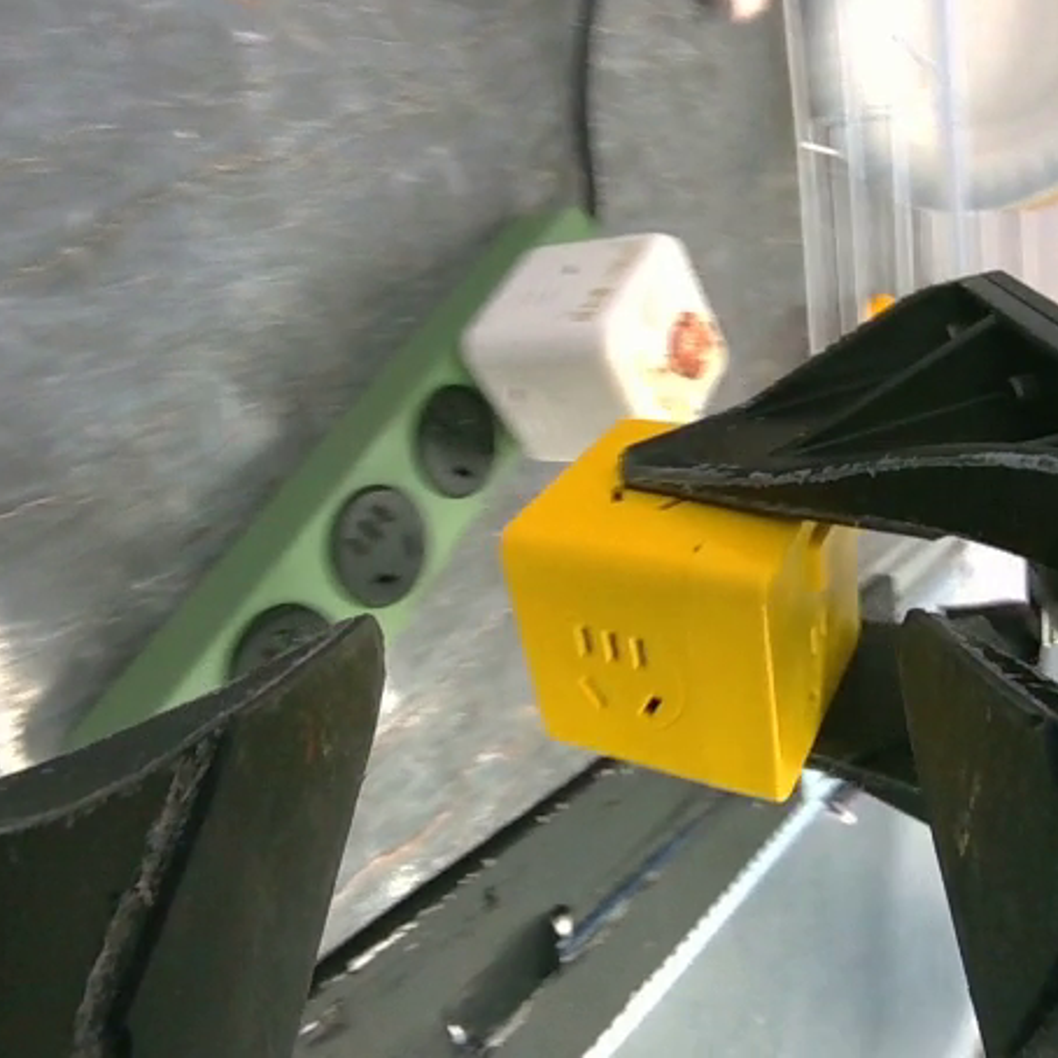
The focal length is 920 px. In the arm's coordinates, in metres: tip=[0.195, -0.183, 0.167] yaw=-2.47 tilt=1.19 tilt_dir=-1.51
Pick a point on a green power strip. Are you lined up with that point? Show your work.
Green power strip: pixel (353, 551)
Going straight down, the gripper lands at: (148, 570)
Error right in the picture ≈ 0.044 m
Error up in the picture ≈ 0.004 m
Picture right, in the arm's axes = (cos(yaw), sin(yaw)) = (cos(-2.47), sin(-2.47)) = (-0.783, -0.622)
Picture up, in the arm's axes = (-sin(yaw), cos(yaw)) = (0.622, -0.783)
Move = error right · picture right + error up · picture up = 0.044 · (-0.783, -0.622) + 0.004 · (0.622, -0.783) = (-0.032, -0.030) m
Goal = tip + move = (0.195, -0.183) + (-0.032, -0.030) = (0.163, -0.213) m
Length of the move = √((-0.032)² + (-0.030)²) = 0.044 m
Lined up (within 0.02 m)? 0.044 ≥ 0.02, so no
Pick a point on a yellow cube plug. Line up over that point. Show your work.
Yellow cube plug: pixel (681, 639)
Going straight down, the gripper lands at: (148, 570)
Error right in the picture ≈ 0.027 m
Error up in the picture ≈ -0.008 m
Picture right, in the arm's axes = (cos(yaw), sin(yaw)) = (cos(-2.47), sin(-2.47)) = (-0.783, -0.622)
Picture up, in the arm's axes = (-sin(yaw), cos(yaw)) = (0.622, -0.783)
Move = error right · picture right + error up · picture up = 0.027 · (-0.783, -0.622) + (-0.008) · (0.622, -0.783) = (-0.026, -0.011) m
Goal = tip + move = (0.195, -0.183) + (-0.026, -0.011) = (0.169, -0.194) m
Length of the move = √((-0.026)² + (-0.011)²) = 0.028 m
Lined up already (within 0.02 m)? 0.028 ≥ 0.02, so no
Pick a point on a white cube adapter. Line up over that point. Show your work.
White cube adapter: pixel (593, 341)
Going straight down, the gripper lands at: (148, 570)
Error right in the picture ≈ 0.085 m
Error up in the picture ≈ 0.064 m
Picture right, in the arm's axes = (cos(yaw), sin(yaw)) = (cos(-2.47), sin(-2.47)) = (-0.783, -0.622)
Picture up, in the arm's axes = (-sin(yaw), cos(yaw)) = (0.622, -0.783)
Move = error right · picture right + error up · picture up = 0.085 · (-0.783, -0.622) + 0.064 · (0.622, -0.783) = (-0.027, -0.103) m
Goal = tip + move = (0.195, -0.183) + (-0.027, -0.103) = (0.168, -0.286) m
Length of the move = √((-0.027)² + (-0.103)²) = 0.106 m
Lined up already (within 0.02 m)? 0.106 ≥ 0.02, so no
